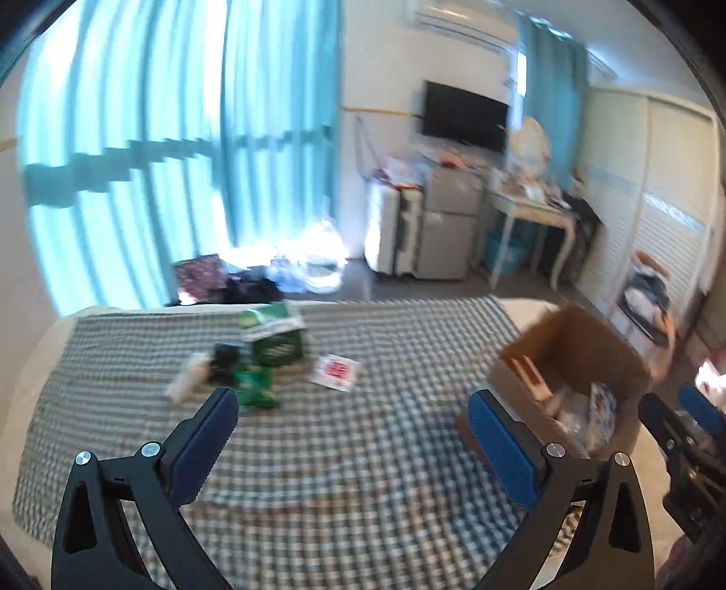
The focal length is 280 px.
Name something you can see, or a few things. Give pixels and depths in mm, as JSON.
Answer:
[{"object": "green box", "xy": [275, 338], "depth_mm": 408}, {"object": "checked cloth", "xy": [386, 481], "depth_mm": 300}]

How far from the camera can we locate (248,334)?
40.0 centimetres

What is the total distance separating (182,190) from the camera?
1.34m

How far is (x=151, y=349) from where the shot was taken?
0.45 meters

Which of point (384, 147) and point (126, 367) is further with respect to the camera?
point (384, 147)

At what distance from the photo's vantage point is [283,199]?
75.25 inches

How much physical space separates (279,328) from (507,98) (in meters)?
2.31

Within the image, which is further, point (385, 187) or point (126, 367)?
point (385, 187)

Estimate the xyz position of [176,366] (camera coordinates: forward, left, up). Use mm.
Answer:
(423, 313, -99)

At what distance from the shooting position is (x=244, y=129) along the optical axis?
1575mm

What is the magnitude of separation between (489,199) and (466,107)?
714 millimetres

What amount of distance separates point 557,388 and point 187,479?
0.55 meters

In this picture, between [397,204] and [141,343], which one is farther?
[397,204]

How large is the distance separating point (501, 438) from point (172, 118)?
177.3 cm

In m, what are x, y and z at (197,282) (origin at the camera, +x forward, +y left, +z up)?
(1.502, 0.933, 0.171)

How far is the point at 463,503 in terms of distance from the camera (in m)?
0.27

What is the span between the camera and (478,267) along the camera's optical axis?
2.08 meters

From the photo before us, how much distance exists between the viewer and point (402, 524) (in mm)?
254
